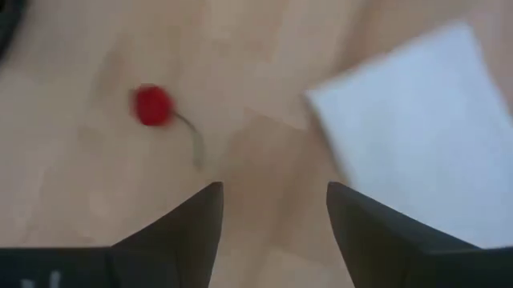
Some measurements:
Would a 1 cm slot accommodate the red cherry widthwise? Answer: no
Report the depth value at the red cherry. Answer: Around 16 cm.
